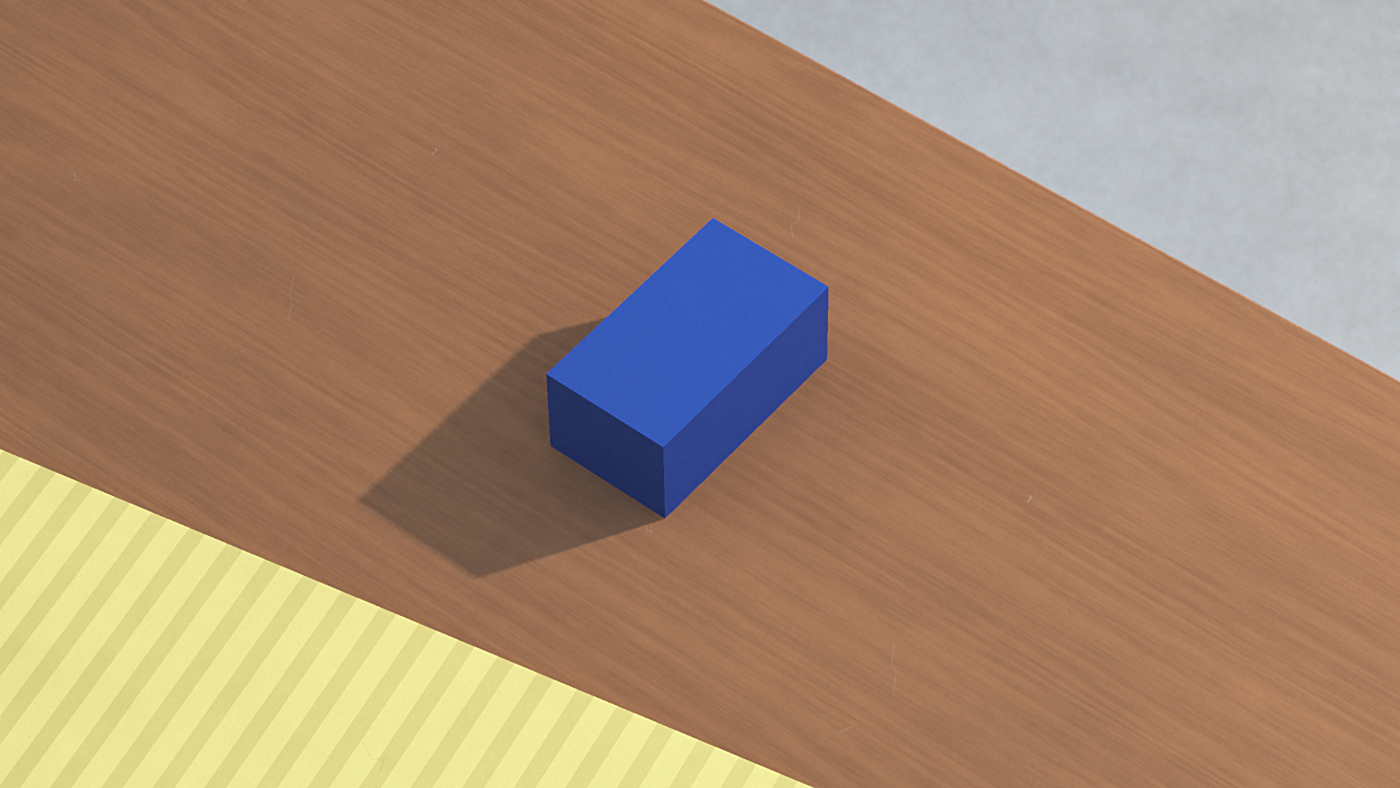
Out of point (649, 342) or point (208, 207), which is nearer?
point (649, 342)

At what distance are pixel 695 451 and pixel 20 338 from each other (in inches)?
6.34

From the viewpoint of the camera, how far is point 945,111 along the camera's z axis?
2008 mm

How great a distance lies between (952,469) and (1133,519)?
42 millimetres

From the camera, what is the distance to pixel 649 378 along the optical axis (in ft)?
3.05

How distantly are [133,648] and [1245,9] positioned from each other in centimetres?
122.2

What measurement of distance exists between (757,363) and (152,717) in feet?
0.50

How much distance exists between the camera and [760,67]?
1023 mm

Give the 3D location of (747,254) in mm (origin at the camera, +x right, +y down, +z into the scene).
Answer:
(11, -31, 952)

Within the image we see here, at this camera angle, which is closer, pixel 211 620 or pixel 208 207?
pixel 211 620

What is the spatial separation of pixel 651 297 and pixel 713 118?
3.26 inches

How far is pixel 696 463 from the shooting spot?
93.6 centimetres

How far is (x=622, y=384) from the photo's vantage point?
3.047 feet

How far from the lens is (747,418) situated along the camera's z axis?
3.104 feet

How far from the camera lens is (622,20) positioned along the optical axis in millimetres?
1034

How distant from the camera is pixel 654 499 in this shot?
0.94 metres

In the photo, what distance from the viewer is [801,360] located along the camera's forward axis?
954mm

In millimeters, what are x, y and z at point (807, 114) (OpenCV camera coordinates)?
(26, -67, 1014)

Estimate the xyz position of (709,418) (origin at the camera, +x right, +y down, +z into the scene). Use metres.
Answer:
(0.002, 0.005, 0.929)

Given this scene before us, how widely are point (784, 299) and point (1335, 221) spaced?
3.463 ft
